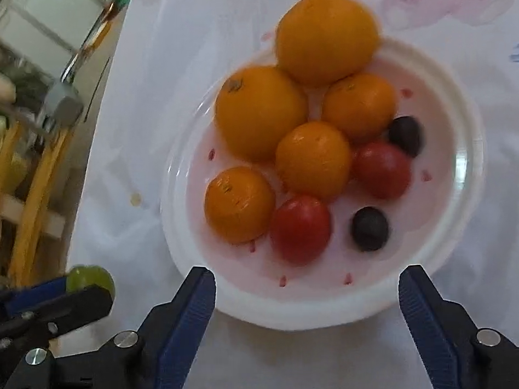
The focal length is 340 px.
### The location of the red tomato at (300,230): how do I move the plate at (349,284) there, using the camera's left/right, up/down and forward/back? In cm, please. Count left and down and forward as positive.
[+2.4, -2.8, +0.2]

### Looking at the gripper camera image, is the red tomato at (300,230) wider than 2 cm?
yes

